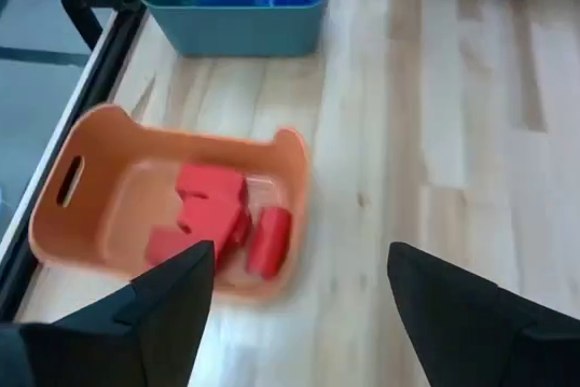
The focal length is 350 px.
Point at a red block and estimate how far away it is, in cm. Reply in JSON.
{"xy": [271, 238], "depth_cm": 29.9}
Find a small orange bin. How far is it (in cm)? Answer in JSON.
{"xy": [108, 197], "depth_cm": 34.4}
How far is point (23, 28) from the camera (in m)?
1.620
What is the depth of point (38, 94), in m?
1.467
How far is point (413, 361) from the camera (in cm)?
28.6
